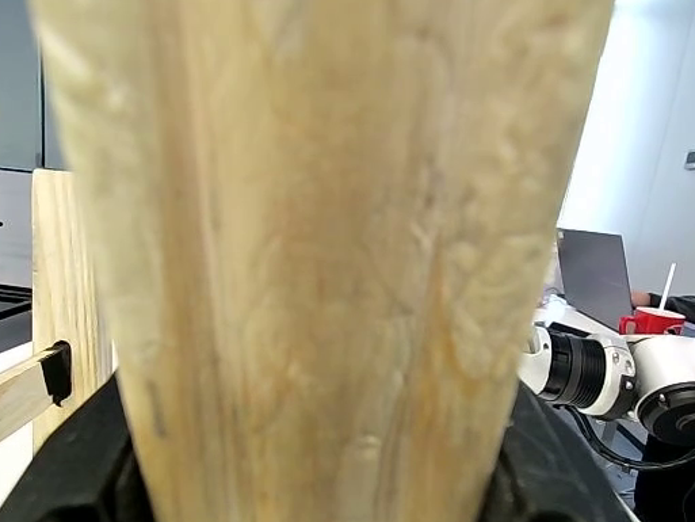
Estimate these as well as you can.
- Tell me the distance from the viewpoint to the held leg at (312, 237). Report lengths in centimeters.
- Depth: 4.6 centimeters.
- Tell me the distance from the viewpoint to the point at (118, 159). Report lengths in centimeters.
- Depth: 4.3 centimeters.
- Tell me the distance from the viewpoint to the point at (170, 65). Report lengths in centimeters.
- Depth: 4.1 centimeters.
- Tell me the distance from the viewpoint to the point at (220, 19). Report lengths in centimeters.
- Depth: 4.0 centimeters.
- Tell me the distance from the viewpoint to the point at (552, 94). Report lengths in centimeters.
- Depth: 4.4 centimeters.
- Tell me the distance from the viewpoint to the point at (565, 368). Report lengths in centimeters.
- Depth: 35.0 centimeters.
